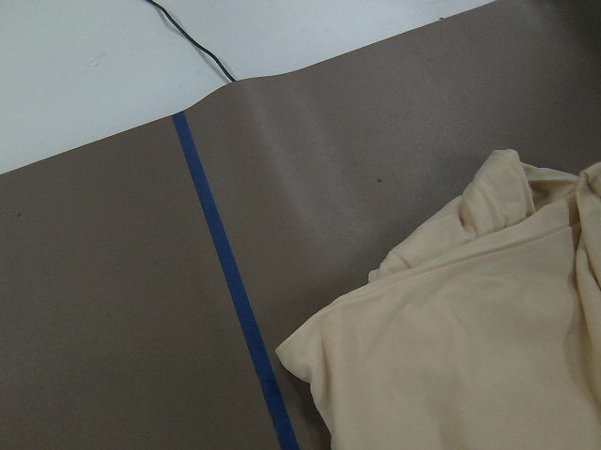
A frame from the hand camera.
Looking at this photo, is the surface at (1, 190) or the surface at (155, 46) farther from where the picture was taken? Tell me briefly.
The surface at (155, 46).

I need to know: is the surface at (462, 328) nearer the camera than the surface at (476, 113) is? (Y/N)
Y

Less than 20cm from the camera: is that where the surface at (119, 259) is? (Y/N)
N

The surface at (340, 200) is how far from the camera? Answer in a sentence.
The surface at (340, 200) sits about 31.1cm away.

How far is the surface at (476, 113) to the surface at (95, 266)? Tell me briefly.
Roughly 29.9cm.

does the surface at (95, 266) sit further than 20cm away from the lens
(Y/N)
Y

